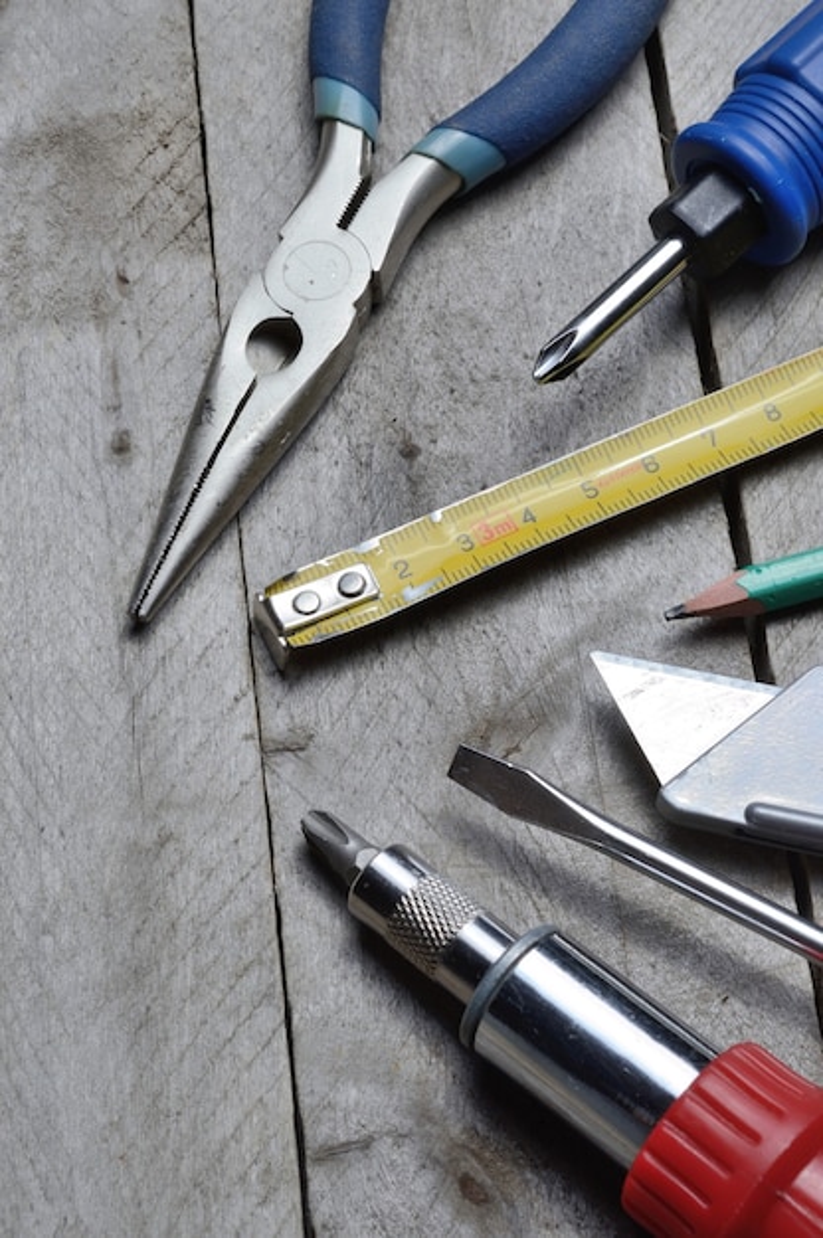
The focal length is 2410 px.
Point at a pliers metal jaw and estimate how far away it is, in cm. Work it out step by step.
Pixel: (289, 343)
Edge pixels: (135, 616), (412, 153)
Size in pixels = sqrt((412 - 135)**2 + (616 - 153)**2) = 540 px
Physical size ~ 8.5 cm
Depth = focal length * physical size / size in pixels = 2410 * 8.5 / 540 = 37.9 cm
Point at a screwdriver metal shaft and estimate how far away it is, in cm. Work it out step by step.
Pixel: (612, 309)
Edge pixels: (537, 378), (685, 242)
Size in pixels = sqrt((685 - 537)**2 + (378 - 242)**2) = 201 px
Physical size ~ 3.1 cm
Depth = focal length * physical size / size in pixels = 2410 * 3.1 / 201 = 37.2 cm
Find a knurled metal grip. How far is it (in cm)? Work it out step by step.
Pixel: (428, 922)
Edge pixels: (404, 958), (452, 884)
Size in pixels = sqrt((452 - 404)**2 + (958 - 884)**2) = 88 px
Physical size ~ 1.2 cm
Depth = focal length * physical size / size in pixels = 2410 * 1.2 / 88 = 32.9 cm
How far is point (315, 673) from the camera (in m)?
0.365
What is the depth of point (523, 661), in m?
0.368
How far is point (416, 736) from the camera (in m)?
0.362
